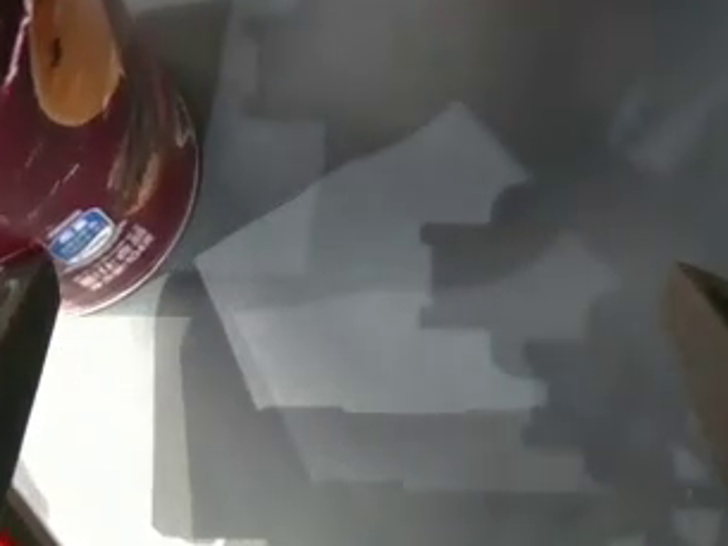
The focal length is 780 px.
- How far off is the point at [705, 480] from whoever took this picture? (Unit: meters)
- 0.186 meters.
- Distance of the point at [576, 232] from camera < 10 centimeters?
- Nope.
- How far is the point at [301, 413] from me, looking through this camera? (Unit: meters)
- 0.178 meters.
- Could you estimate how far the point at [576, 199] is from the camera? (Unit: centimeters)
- 19.6 centimeters.
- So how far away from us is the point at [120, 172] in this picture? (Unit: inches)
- 4.9 inches.
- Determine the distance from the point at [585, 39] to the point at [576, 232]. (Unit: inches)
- 2.0 inches.
